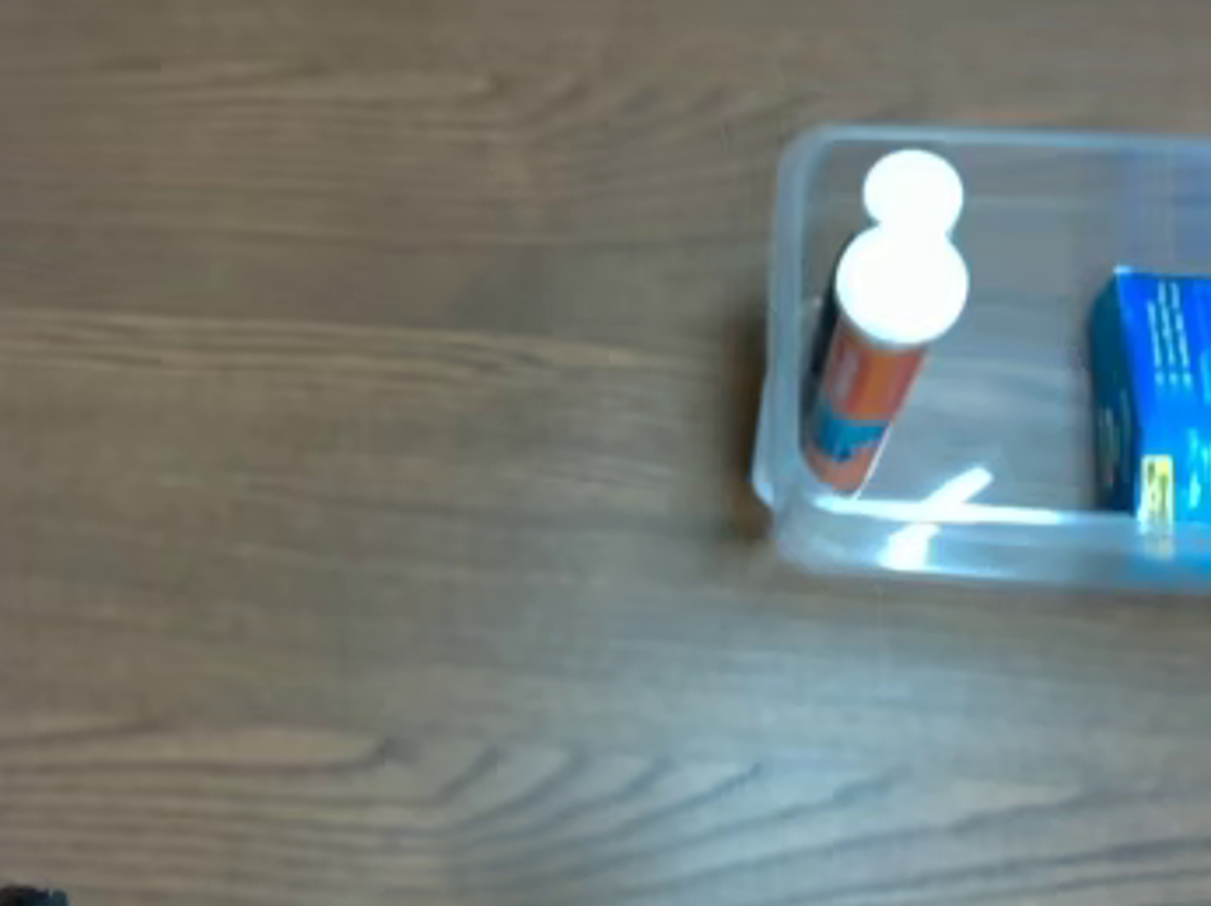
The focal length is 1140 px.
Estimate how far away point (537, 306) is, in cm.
45.3
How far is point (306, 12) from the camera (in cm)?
49.3
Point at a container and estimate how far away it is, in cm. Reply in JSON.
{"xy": [1093, 204], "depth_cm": 38.6}
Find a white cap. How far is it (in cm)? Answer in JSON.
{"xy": [915, 197], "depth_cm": 33.3}
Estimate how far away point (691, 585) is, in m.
0.422
